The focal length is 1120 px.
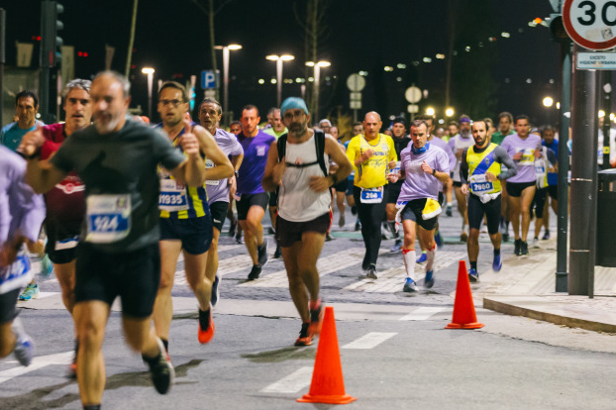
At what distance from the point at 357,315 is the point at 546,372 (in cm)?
321

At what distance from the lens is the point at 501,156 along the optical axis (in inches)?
551

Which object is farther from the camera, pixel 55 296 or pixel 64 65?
pixel 64 65

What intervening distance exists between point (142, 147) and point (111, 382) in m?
2.17

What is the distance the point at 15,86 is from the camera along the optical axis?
55.0 m

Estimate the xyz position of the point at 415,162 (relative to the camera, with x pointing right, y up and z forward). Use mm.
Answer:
(1237, 485, 12975)

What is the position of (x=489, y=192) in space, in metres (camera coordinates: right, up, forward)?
(2.20, 0.15, 13.67)

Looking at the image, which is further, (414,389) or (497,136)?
(497,136)

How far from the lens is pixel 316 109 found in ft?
192

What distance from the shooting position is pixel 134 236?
222 inches

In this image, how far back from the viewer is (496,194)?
541 inches

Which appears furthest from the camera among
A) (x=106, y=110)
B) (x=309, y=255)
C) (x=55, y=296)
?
(x=55, y=296)

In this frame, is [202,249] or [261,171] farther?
[261,171]

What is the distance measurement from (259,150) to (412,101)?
93.4ft

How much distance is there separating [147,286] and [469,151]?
29.9 feet

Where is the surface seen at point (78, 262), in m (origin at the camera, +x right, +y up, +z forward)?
(-1.16, -0.29, 5.67)

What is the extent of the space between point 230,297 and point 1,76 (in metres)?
6.52

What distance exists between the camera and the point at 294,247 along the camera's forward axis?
8.88 metres

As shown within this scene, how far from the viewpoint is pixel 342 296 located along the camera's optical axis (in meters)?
12.1

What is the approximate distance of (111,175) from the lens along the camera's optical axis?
5609 mm

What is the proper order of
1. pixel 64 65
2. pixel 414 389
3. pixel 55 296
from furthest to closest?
pixel 64 65, pixel 55 296, pixel 414 389

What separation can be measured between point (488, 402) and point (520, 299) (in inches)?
182

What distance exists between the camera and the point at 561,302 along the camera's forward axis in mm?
11110
